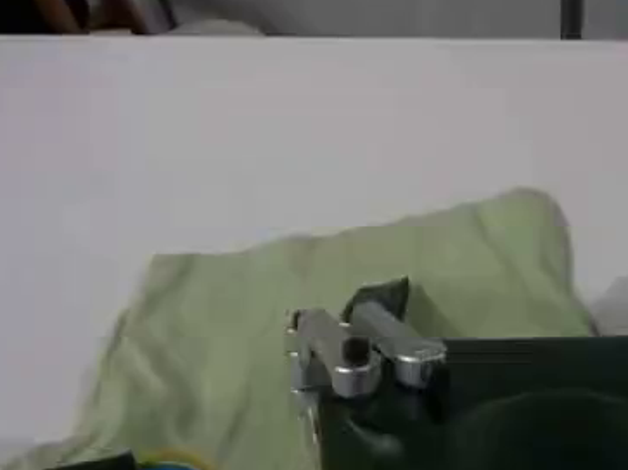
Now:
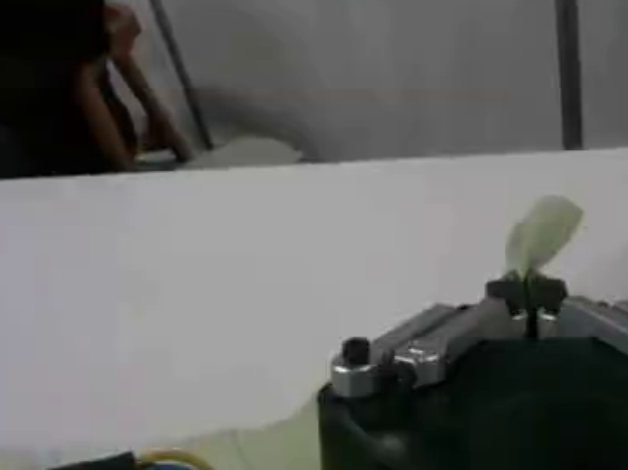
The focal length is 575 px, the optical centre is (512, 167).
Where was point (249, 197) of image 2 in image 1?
[182, 74]
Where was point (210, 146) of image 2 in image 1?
[174, 25]
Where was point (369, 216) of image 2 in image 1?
[331, 106]
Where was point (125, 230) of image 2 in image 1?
[16, 105]
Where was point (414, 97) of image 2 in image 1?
out of view
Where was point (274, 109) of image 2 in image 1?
out of view
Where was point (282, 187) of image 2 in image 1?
[224, 64]
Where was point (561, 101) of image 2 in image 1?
[560, 3]
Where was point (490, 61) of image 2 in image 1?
out of view
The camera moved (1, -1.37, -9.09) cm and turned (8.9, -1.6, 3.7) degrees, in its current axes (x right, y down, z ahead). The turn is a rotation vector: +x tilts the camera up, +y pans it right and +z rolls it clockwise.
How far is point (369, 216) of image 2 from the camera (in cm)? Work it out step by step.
Same point in image 1: (331, 106)
Lens distortion: small
With the camera's turn undone = (331, 106) rotated by (-8.9, 1.6, -3.7) degrees = (348, 207)
Parallax in x = 348 − 369 = -21 px
Pixels from centre = 348 − 512 = -164 px
Depth = (focal length × move right − pixels from centre × move ahead) / parallax = (575 × 1 − (-164) × (-9.09)) / (-21) = (575 − 1490.76) / (-21) = -915.76 / (-21) = 43.6 cm
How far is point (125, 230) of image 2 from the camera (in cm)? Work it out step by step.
Same point in image 1: (16, 105)
Lens distortion: too large to triangulate
Estimated depth ≈ 44.4 cm
